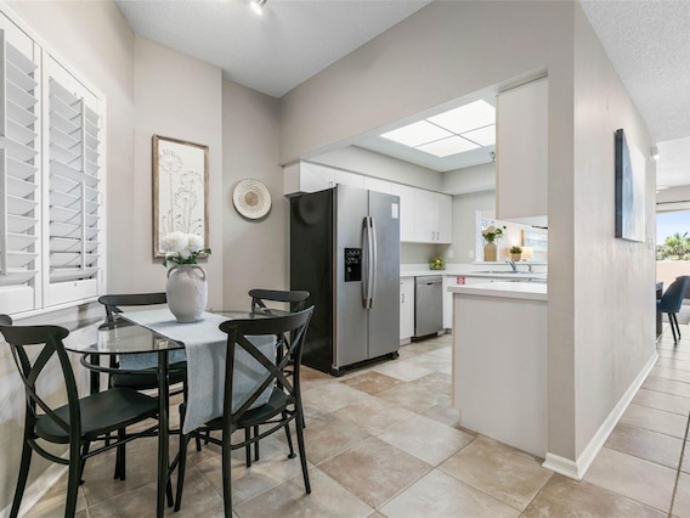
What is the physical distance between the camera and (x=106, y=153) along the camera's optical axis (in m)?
2.51

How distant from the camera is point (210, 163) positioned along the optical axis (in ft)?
10.9

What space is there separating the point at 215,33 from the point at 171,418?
3007 millimetres

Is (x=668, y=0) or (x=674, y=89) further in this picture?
(x=674, y=89)

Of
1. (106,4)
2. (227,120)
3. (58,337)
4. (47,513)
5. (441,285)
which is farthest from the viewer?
(441,285)

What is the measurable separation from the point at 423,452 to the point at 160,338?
1.57 meters

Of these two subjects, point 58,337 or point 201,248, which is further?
point 201,248

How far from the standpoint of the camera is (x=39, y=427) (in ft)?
4.77

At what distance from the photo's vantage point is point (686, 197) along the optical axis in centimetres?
702

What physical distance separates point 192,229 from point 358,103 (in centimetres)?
185

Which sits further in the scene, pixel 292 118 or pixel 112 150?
pixel 292 118

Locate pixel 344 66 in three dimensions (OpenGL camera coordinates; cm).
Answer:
(0, 175, -315)

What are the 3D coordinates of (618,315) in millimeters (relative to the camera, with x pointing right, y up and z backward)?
(2018, -416, -2460)

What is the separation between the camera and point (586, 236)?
1903mm

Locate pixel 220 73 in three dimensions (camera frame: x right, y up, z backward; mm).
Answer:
(-1195, 1790, -3394)

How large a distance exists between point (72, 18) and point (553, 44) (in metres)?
2.74

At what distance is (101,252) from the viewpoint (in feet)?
7.96

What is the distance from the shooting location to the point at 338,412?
2.58 m

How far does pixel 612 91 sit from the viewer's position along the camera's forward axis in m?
2.42

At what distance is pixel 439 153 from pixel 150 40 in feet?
11.1

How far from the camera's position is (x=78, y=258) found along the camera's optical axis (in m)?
2.13

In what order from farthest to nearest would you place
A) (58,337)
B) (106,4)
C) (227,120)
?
(227,120) > (106,4) > (58,337)

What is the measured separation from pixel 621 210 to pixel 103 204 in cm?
362
